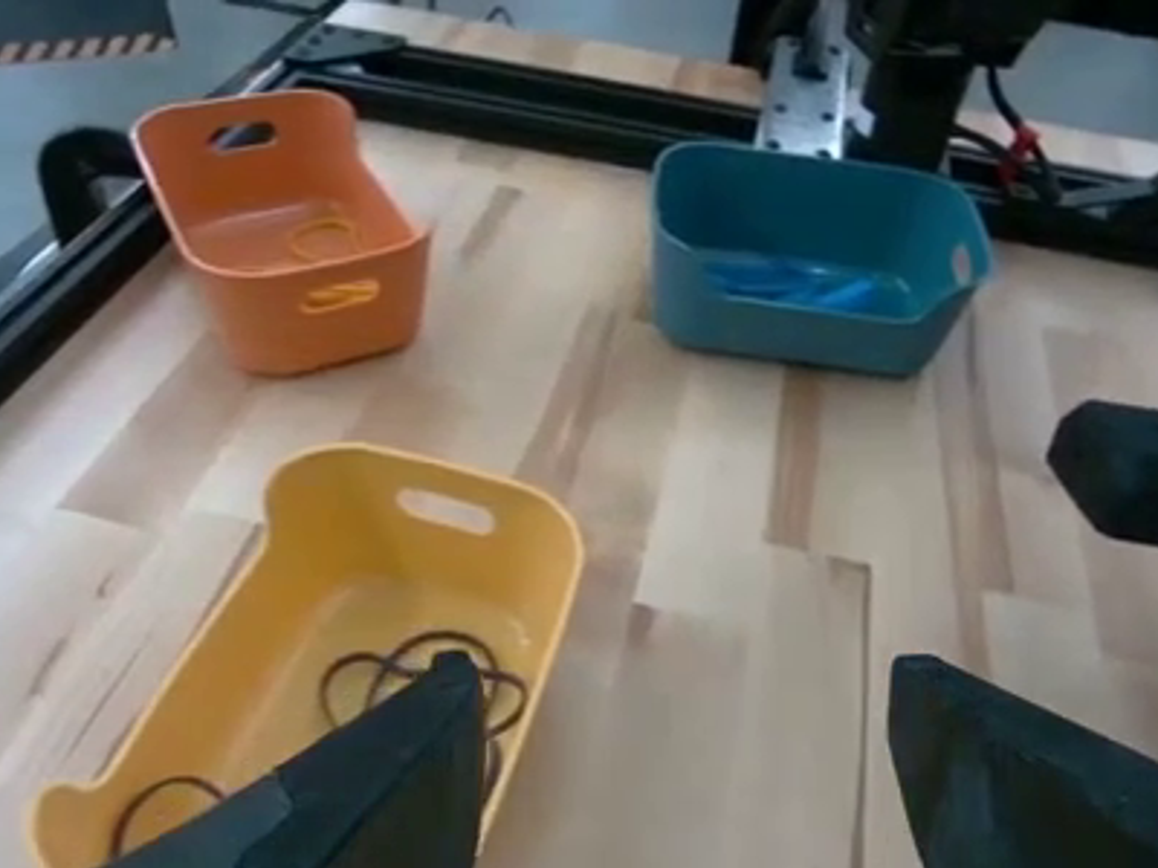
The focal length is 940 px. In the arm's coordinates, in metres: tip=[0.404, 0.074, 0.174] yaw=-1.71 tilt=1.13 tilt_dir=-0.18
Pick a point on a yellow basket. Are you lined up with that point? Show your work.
Yellow basket: at (415, 545)
Where the gripper would land if lowered straight down: below the picture
Error right in the picture ≈ -0.064 m
Error up in the picture ≈ 0.159 m
Picture right, in the arm's axes = (cos(yaw), sin(yaw)) = (cos(-1.71), sin(-1.71)) = (-0.139, -0.990)
Picture up, in the arm's axes = (-sin(yaw), cos(yaw)) = (0.990, -0.139)
Move = error right × picture right + error up × picture up = -0.064 × (-0.139, -0.990) + 0.159 × (0.990, -0.139) = (0.166, 0.041) m
New position = tip + move = (0.404, 0.074) + (0.166, 0.041) = (0.570, 0.115) m
Length of the move = √(0.166² + 0.041²) = 0.171 m
Lined up (within 0.02 m)? 0.171 ≥ 0.02, so no
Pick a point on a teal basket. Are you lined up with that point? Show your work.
Teal basket: at (820, 261)
Where the gripper would land if lowered straight down: below the picture
Error right in the picture ≈ 0.114 m
Error up in the picture ≈ 0.385 m
Picture right, in the arm's axes = (cos(yaw), sin(yaw)) = (cos(-1.71), sin(-1.71)) = (-0.139, -0.990)
Picture up, in the arm's axes = (-sin(yaw), cos(yaw)) = (0.990, -0.139)
Move = error right × picture right + error up × picture up = 0.114 × (-0.139, -0.990) + 0.385 × (0.990, -0.139) = (0.365, -0.166) m
New position = tip + move = (0.404, 0.074) + (0.365, -0.166) = (0.769, -0.092) m
Length of the move = √(0.365² + (-0.166)²) = 0.401 m
Lined up (within 0.02 m)? 0.401 ≥ 0.02, so no
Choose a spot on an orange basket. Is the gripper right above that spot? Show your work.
Orange basket: at (288, 299)
Where the gripper would land if lowered straight down: below the picture
Error right in the picture ≈ -0.129 m
Error up in the picture ≈ 0.262 m
Picture right, in the arm's axes = (cos(yaw), sin(yaw)) = (cos(-1.71), sin(-1.71)) = (-0.139, -0.990)
Picture up, in the arm's axes = (-sin(yaw), cos(yaw)) = (0.990, -0.139)
Move = error right × picture right + error up × picture up = -0.129 × (-0.139, -0.990) + 0.262 × (0.990, -0.139) = (0.277, 0.091) m
New position = tip + move = (0.404, 0.074) + (0.277, 0.091) = (0.681, 0.165) m
Length of the move = √(0.277² + 0.091²) = 0.292 m
Lined up (within 0.02 m)? 0.292 ≥ 0.02, so no
